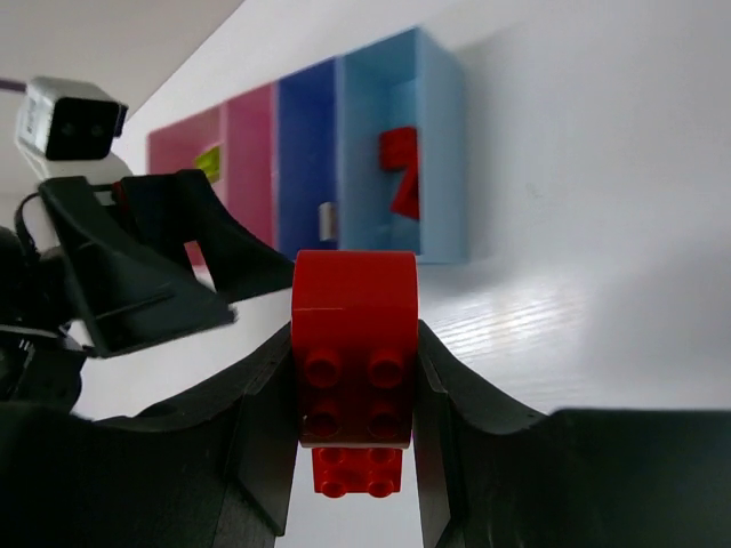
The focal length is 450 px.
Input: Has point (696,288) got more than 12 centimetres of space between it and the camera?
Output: yes
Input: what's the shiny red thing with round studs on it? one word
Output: brick
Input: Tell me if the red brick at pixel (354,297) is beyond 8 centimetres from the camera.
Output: yes
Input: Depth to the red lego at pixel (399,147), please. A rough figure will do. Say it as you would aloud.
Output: thirty-seven centimetres
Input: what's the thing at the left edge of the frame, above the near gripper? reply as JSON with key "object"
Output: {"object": "another robot gripper with black fingers"}
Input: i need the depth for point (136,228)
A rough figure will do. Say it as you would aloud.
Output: twenty-eight centimetres
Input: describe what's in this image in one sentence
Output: A black gripper holds red toy bricks over a white surface, with another black gripper at the left and pink, dark blue and light blue compartments holding a few small pieces behind.
